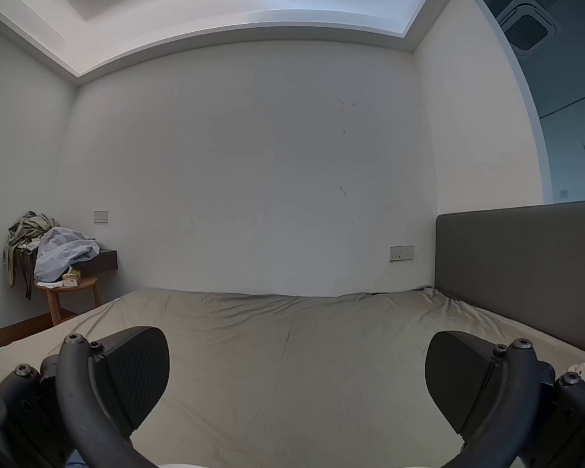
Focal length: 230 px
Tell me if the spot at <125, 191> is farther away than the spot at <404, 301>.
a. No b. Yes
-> b.
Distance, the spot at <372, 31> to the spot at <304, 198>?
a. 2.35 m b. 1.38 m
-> b.
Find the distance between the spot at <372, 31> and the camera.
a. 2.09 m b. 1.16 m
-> b.
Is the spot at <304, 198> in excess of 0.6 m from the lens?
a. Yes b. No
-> a.
